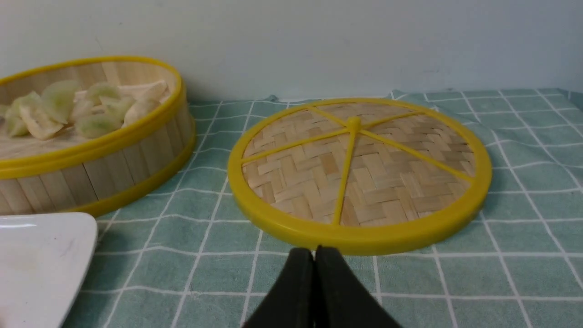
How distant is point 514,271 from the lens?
30.2cm

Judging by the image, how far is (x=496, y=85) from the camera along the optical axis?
21.80 inches

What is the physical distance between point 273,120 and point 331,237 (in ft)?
0.689

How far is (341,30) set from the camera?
1.715 ft

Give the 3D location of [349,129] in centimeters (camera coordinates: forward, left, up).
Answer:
(40.8, -4.8, 4.1)

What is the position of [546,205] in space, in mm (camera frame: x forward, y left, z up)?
(357, -212, -29)

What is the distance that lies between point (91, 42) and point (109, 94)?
87 millimetres

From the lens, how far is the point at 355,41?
20.85 inches

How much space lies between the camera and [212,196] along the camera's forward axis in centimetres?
40.3

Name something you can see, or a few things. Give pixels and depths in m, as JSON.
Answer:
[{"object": "woven lid", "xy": [360, 168], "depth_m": 0.372}]

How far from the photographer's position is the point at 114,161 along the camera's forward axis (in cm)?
37.7

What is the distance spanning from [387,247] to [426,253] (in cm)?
3.1

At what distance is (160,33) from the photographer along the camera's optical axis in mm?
537

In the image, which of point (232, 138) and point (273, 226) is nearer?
point (273, 226)

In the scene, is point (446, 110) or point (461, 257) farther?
point (446, 110)

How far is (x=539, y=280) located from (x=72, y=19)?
58.6 centimetres

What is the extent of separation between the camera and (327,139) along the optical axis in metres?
0.411
